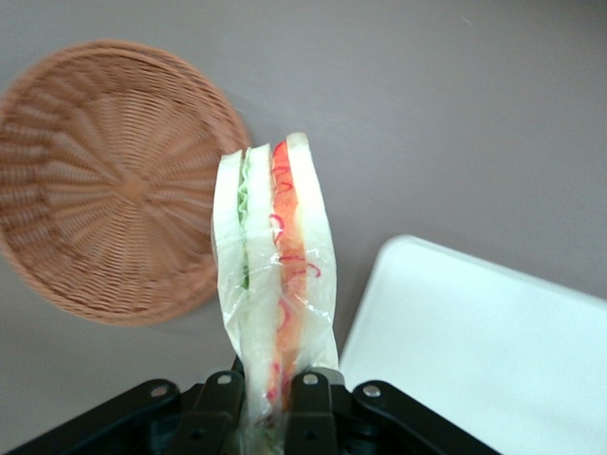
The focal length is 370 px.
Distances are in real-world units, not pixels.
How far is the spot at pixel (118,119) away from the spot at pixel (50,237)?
I'd say 157 millimeters.

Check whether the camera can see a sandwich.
yep

